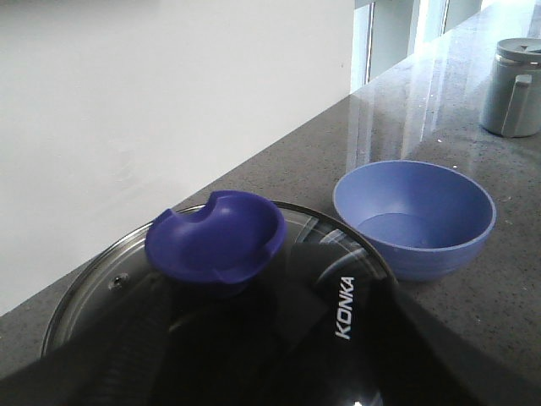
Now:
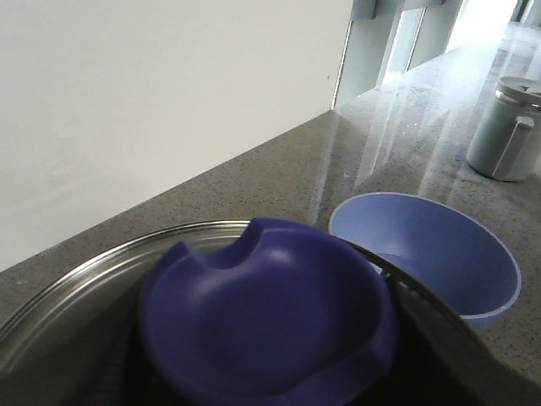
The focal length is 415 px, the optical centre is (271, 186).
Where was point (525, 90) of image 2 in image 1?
[523, 50]
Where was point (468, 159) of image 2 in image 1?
[480, 121]
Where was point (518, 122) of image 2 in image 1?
[516, 81]
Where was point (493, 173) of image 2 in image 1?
[501, 132]
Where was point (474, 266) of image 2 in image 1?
[465, 212]
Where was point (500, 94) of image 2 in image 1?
[499, 57]
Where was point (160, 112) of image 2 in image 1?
[194, 122]
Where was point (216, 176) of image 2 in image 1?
[249, 167]
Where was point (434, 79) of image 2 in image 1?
[454, 48]
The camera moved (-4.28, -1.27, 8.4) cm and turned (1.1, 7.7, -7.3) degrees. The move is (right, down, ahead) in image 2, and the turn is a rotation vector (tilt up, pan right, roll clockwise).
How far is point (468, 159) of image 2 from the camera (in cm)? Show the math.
In image 1: (480, 121)
Lens distortion: small
Corrected for the turn = (480, 121) rotated by (-1.1, -7.7, 7.3) degrees = (419, 155)
Disparity in x = 419 − 468 = -49 px
Pixels from centre = 419 − 271 = 148 px
Depth = (focal length × move right − pixels from centre × move ahead) ÷ disparity = (415 × (-4.28) − 148 × 8.4) ÷ (-49) = (-1776.2 − 1243.2) ÷ (-49) = -3019.4 ÷ (-49) = 61.6 cm
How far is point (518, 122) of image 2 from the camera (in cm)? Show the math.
In image 1: (516, 81)
Lens distortion: small
Corrected for the turn = (516, 81) rotated by (-1.1, -7.7, 7.3) degrees = (455, 122)
Disparity in x = 455 − 518 = -63 px
Pixels from centre = 455 − 271 = 184 px
Depth = (focal length × move right − pixels from centre × move ahead) ÷ disparity = (415 × (-4.28) − 184 × 8.4) ÷ (-63) = (-1776.2 − 1545.6) ÷ (-63) = -3321.8 ÷ (-63) = 52.7 cm
